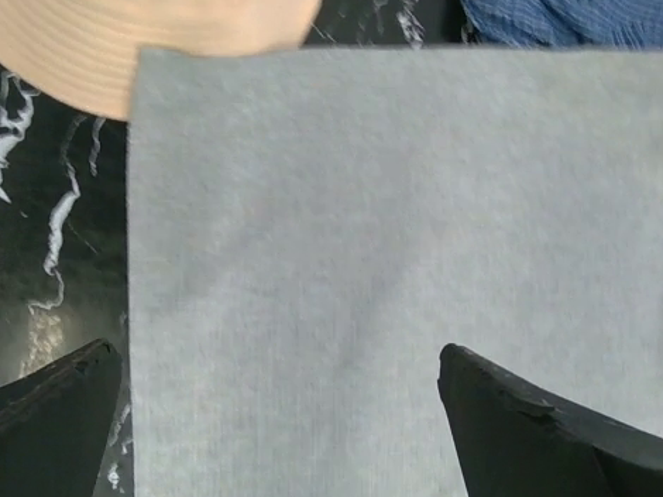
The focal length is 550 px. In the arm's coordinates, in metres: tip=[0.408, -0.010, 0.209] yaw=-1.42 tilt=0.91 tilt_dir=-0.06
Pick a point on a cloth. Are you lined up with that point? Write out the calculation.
Cloth: at (346, 212)
Where the gripper would land if lowered vertically: (203, 316)
Error right in the picture ≈ 0.092 m
Error up in the picture ≈ 0.068 m
Picture right, in the arm's axes = (cos(yaw), sin(yaw)) = (cos(-1.42), sin(-1.42)) = (0.150, -0.989)
Picture up, in the arm's axes = (-sin(yaw), cos(yaw)) = (0.989, 0.150)
Move = error right · picture right + error up · picture up = 0.092 · (0.150, -0.989) + 0.068 · (0.989, 0.150) = (0.081, -0.081) m
Goal = tip + move = (0.408, -0.010) + (0.081, -0.081) = (0.489, -0.091) m
Length of the move = √(0.081² + (-0.081)²) = 0.115 m
Lined up (within 0.02 m)? 0.115 ≥ 0.02, so no
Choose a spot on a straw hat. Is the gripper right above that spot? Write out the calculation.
Straw hat: at (64, 7)
Where the gripper would land if lowered vertically: (203, 316)
Error right in the picture ≈ -0.079 m
Error up in the picture ≈ 0.165 m
Picture right, in the arm's axes = (cos(yaw), sin(yaw)) = (cos(-1.42), sin(-1.42)) = (0.150, -0.989)
Picture up, in the arm's axes = (-sin(yaw), cos(yaw)) = (0.989, 0.150)
Move = error right · picture right + error up · picture up = -0.079 · (0.150, -0.989) + 0.165 · (0.989, 0.150) = (0.151, 0.103) m
Goal = tip + move = (0.408, -0.010) + (0.151, 0.103) = (0.559, 0.093) m
Length of the move = √(0.151² + 0.103²) = 0.183 m
Lined up (within 0.02 m)? 0.183 ≥ 0.02, so no
